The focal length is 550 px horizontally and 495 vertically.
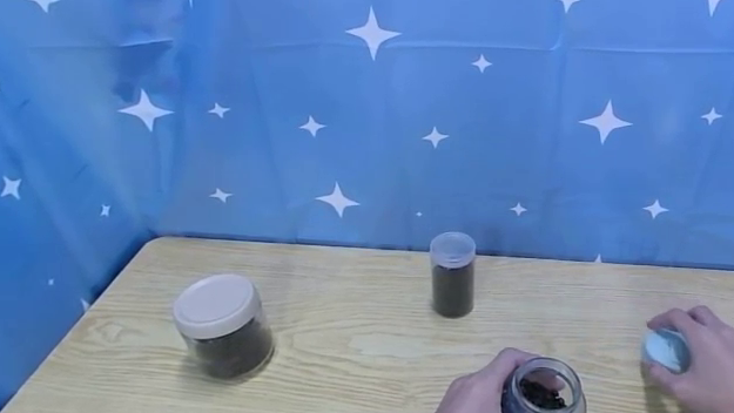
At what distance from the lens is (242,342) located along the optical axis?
2.213ft

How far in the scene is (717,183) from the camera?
647 mm

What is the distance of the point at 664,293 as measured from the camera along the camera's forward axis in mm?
703

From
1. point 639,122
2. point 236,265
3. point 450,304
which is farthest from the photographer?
point 236,265

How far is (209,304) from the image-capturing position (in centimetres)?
64.2

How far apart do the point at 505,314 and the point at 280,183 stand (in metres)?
0.358

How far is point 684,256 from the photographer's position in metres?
0.719

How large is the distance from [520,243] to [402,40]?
1.168ft

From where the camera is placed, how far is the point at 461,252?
2.186 feet

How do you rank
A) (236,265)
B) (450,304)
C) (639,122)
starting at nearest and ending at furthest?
(639,122), (450,304), (236,265)

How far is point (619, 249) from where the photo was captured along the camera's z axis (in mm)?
739

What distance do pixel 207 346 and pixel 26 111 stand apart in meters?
0.355

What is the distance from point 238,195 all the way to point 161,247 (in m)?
0.154

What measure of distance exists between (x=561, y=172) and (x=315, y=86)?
1.092ft

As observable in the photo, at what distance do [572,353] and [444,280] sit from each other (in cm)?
18.1

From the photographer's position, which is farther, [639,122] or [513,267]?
[513,267]

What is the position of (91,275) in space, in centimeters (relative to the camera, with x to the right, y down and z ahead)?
(-34.1, 9.3, 81.6)

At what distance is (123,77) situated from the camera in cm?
75.2

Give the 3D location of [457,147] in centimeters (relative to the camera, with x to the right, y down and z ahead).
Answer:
(11.6, -8.3, 70.3)

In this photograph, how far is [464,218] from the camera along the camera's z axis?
768mm

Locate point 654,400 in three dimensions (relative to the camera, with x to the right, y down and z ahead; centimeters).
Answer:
(32.1, 24.4, 59.4)

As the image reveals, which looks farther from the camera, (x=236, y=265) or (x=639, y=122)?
(x=236, y=265)

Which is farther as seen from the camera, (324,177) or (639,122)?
(324,177)
